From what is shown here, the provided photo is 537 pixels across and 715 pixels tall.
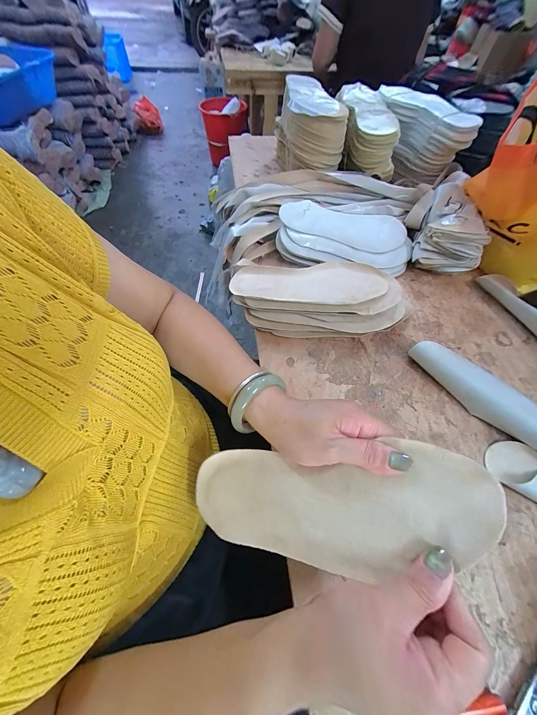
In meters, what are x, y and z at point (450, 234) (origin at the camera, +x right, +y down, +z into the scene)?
(0.304, -0.206, 0.431)

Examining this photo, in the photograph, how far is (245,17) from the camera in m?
1.456

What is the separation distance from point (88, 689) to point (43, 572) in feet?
0.513

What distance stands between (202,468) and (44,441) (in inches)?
5.50

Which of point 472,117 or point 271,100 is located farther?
point 271,100

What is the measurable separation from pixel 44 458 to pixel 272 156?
84.0 centimetres

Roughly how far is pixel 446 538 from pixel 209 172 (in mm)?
2601

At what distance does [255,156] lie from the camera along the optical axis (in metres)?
0.708

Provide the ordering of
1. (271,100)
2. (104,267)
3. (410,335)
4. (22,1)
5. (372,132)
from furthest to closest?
(22,1) → (271,100) → (372,132) → (410,335) → (104,267)

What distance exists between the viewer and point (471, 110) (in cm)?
56.7

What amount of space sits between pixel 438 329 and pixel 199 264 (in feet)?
4.651

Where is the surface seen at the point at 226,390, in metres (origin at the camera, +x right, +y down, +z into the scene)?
(-0.045, 0.035, 0.273)

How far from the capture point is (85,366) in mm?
175

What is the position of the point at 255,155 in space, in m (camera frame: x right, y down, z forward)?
(-0.036, -0.556, 0.711)

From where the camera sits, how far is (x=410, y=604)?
16.3cm

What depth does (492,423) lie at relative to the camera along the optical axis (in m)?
0.340

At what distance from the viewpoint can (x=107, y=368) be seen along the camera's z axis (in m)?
0.188

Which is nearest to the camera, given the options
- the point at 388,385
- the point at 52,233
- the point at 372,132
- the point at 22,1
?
the point at 52,233

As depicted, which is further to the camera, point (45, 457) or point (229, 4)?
point (229, 4)

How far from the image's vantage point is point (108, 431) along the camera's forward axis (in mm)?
184

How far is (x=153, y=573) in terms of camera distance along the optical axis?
10.01 inches

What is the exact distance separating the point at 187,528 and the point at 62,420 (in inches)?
7.48

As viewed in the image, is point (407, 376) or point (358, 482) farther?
point (407, 376)
